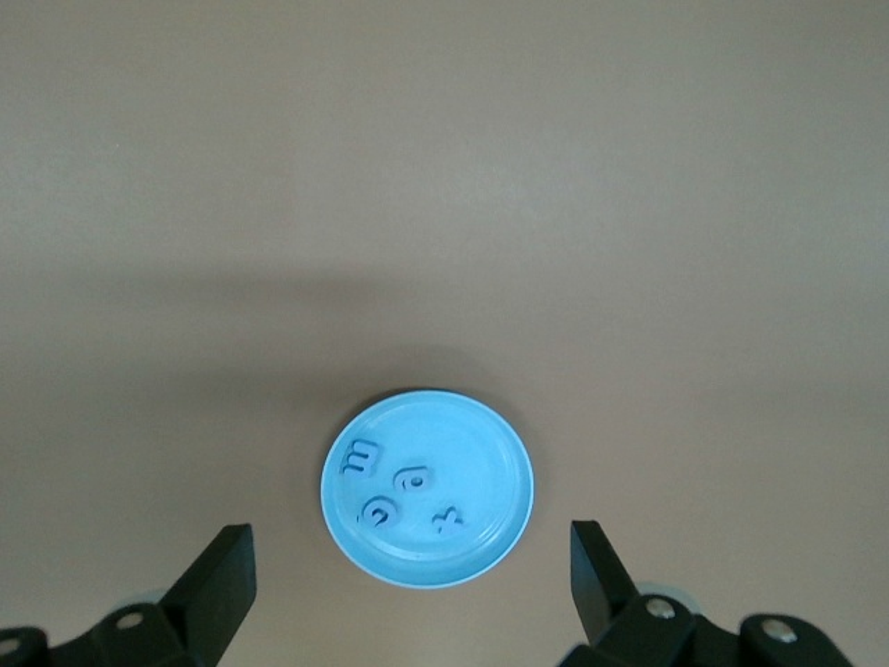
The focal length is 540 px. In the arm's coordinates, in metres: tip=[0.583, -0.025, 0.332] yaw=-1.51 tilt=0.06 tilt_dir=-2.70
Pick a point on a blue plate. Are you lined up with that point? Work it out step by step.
Blue plate: pixel (427, 478)
Where the gripper would land: (423, 338)
Offset right in the image ≈ 0.000 m
Offset up in the image ≈ -0.134 m
Image right, in the arm's axes = (cos(yaw), sin(yaw)) = (cos(-1.51), sin(-1.51)) = (0.061, -0.998)
Image up, in the arm's axes = (-sin(yaw), cos(yaw)) = (0.998, 0.061)
Move = offset right * image right + offset up * image up = 0.000 * (0.061, -0.998) + (-0.134) * (0.998, 0.061) = (-0.134, -0.008) m
New position = tip + move = (0.583, -0.025) + (-0.134, -0.008) = (0.449, -0.033) m
Length of the move = sqrt((-0.134)^2 + (-0.008)^2) = 0.134 m
Lined up (within 0.02 m)? 0.134 >= 0.02, so no
